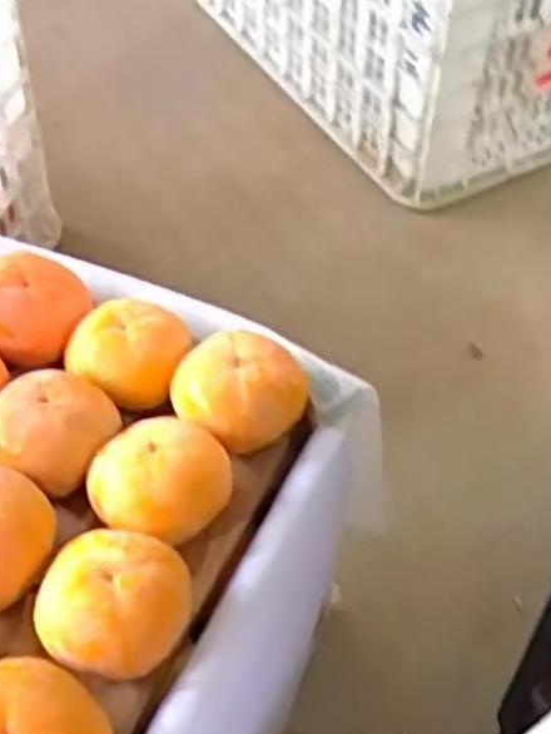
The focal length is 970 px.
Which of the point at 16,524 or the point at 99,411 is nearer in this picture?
the point at 16,524

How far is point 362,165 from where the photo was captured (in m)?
1.006

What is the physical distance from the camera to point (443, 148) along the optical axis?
3.013 ft

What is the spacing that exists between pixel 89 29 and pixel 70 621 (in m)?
0.961

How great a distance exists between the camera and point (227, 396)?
45.8 centimetres

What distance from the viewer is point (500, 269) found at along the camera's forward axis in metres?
0.868

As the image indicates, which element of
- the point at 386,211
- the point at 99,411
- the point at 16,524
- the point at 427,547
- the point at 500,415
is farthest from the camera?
the point at 386,211

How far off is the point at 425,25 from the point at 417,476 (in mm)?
385

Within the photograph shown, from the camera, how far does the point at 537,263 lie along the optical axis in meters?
0.876

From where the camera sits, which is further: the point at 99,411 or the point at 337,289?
the point at 337,289

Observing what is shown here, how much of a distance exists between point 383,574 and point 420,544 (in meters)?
0.037

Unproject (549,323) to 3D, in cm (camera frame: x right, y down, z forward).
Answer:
(23.9, -3.7, 83.8)

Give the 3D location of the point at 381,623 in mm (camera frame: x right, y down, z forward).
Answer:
(75, 181, 679)

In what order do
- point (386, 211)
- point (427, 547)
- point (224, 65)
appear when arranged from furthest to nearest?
point (224, 65)
point (386, 211)
point (427, 547)

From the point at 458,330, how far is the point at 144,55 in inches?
20.31

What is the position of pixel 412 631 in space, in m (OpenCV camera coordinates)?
(0.097, 0.188, 0.679)

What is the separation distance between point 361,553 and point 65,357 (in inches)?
11.71

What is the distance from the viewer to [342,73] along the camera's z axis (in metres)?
0.976

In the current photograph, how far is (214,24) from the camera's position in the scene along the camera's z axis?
116.1 centimetres

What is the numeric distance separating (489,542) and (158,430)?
36.1 cm

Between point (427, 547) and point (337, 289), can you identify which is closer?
point (427, 547)

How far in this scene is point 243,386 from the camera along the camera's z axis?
18.17 inches

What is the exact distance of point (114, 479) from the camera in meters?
0.433
